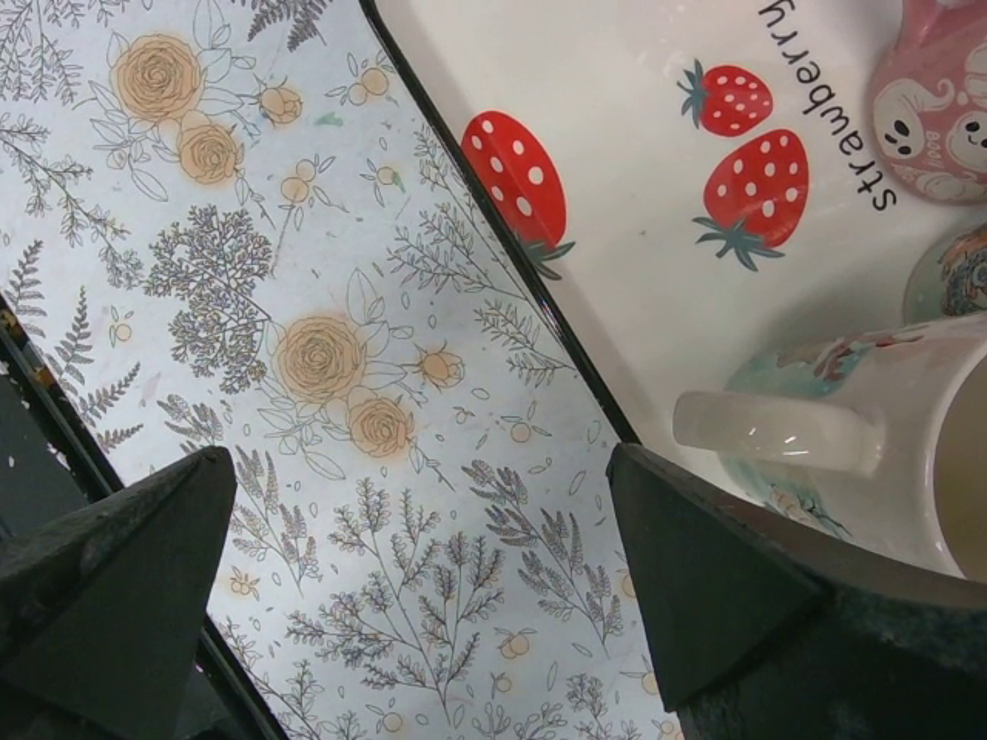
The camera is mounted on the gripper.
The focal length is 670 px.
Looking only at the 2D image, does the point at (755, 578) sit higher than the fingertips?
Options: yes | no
no

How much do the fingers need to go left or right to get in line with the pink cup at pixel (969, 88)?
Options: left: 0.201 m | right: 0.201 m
right: 0.201 m

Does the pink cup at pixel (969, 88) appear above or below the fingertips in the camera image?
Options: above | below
above

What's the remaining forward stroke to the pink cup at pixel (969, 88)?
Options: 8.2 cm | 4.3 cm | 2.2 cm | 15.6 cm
15.6 cm

